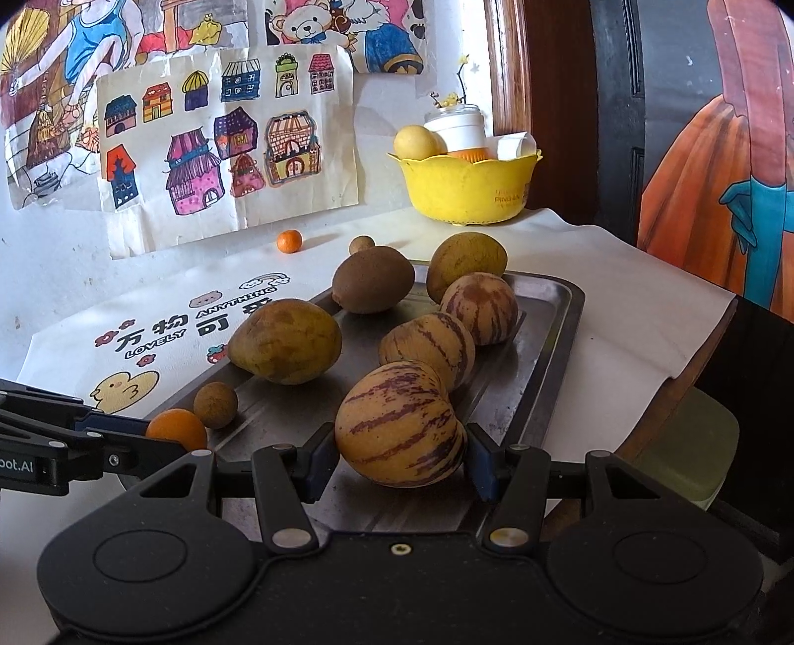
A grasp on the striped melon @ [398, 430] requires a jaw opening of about 4.2 cm.
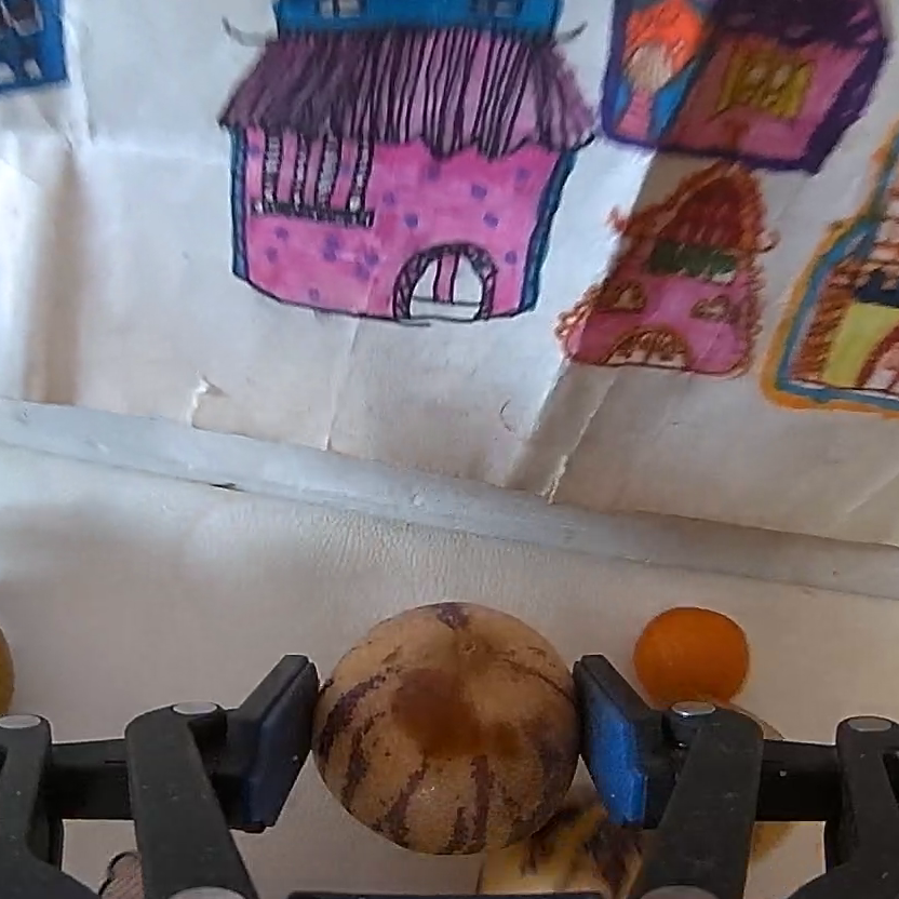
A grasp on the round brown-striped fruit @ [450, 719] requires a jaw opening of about 4.3 cm.
